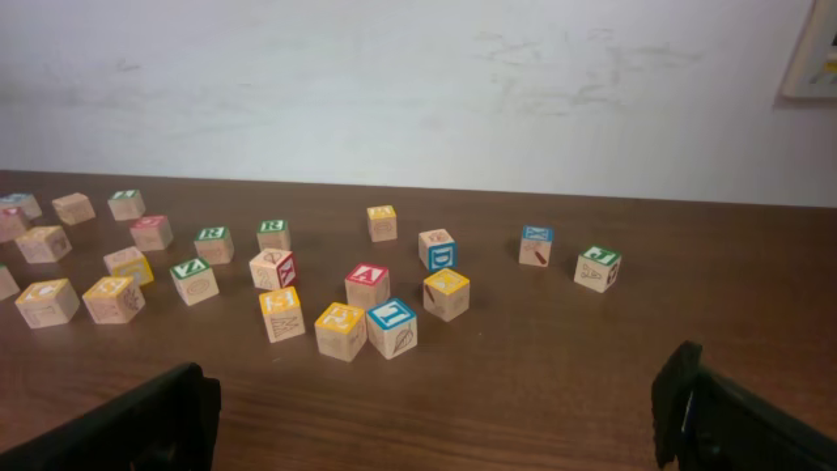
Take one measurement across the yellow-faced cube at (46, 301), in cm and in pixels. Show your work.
True size ≈ 4.1 cm
Endpoints: (43, 281), (51, 325)
Size in the image = √((51 - 43)² + (325 - 281)²) = 45 px
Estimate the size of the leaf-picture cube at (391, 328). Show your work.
True size ≈ 4.2 cm
Endpoints: (369, 339), (415, 317)
Size in the image = √((415 - 369)² + (339 - 317)²) = 51 px
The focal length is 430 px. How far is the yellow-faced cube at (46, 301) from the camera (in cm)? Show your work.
Distance = focal length × true size / size in the image = 430 × 4.1 / 45 = 39.2 cm
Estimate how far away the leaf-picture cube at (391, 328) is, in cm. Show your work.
Distance = focal length × true size / size in the image = 430 × 4.2 / 51 = 35.4 cm
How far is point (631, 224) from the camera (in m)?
0.536
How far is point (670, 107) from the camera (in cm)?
54.3
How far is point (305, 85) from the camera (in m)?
0.601
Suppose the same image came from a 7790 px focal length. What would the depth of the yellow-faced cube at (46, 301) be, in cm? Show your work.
Distance = focal length × true size / size in the image = 7790 × 4.1 / 45 = 709.8 cm
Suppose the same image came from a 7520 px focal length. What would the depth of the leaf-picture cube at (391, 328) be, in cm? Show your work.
Distance = focal length × true size / size in the image = 7520 × 4.2 / 51 = 619.3 cm
